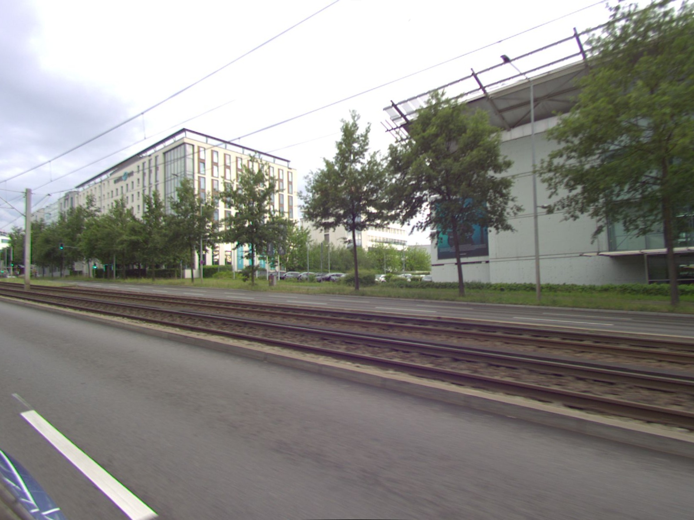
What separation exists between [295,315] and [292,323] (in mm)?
2977

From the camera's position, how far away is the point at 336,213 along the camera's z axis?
108 feet

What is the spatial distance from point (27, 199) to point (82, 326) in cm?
2852

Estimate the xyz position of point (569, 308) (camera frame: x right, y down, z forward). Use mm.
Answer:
(10010, 2113, 19205)

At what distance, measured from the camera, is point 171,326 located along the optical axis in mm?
11274

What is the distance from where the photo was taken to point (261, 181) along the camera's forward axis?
40.4 metres

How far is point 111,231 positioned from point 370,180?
51006mm

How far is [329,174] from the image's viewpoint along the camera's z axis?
27816 mm

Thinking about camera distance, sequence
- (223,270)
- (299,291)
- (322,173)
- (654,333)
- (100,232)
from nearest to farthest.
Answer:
(654,333), (322,173), (299,291), (100,232), (223,270)

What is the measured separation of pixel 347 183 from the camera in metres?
30.5

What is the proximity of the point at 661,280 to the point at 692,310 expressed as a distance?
49.6ft

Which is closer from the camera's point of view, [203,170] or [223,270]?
[223,270]

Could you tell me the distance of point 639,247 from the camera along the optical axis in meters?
31.3

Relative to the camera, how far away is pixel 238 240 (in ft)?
124

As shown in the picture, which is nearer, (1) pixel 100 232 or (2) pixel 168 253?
(2) pixel 168 253

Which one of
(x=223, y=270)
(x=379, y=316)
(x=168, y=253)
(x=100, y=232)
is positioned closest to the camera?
(x=379, y=316)

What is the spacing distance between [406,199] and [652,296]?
1415cm

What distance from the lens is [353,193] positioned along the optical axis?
27.9 metres

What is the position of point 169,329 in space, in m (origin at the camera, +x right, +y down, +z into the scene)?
(-4.39, 1.67, 10.87)

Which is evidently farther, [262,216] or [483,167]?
[262,216]

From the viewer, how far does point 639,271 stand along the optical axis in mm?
31241

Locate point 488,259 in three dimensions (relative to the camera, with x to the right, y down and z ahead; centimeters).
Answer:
(1354, -8, 4089)

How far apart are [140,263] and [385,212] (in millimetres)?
60072
